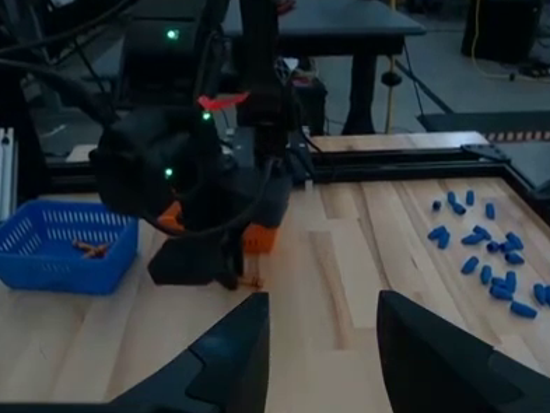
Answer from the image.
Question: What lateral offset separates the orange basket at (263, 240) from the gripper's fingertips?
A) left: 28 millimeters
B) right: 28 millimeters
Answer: A

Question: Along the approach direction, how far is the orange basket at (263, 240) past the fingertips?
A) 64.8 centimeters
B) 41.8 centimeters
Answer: B

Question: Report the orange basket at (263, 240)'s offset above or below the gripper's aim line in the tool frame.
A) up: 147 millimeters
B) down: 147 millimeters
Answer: B

